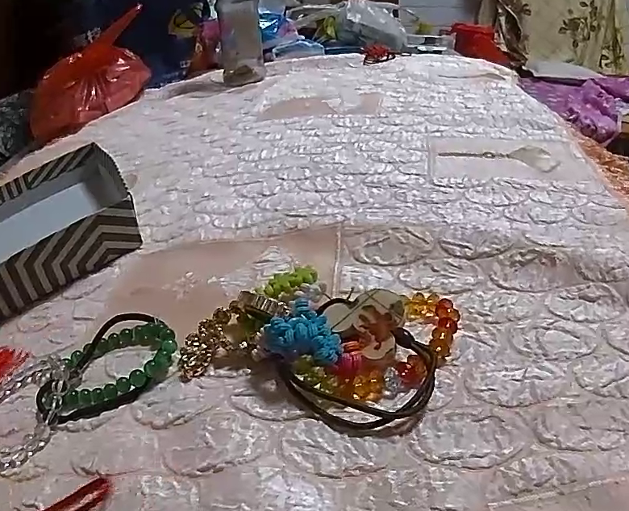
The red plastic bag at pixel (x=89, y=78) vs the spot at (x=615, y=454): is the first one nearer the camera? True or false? false
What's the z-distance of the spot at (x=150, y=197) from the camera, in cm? 41.1 cm
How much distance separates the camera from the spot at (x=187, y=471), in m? 0.166 m
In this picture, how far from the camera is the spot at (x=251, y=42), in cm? 79.6 cm
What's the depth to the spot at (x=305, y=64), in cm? 82.9 cm
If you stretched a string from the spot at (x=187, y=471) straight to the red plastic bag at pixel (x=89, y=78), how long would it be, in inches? 31.7 in
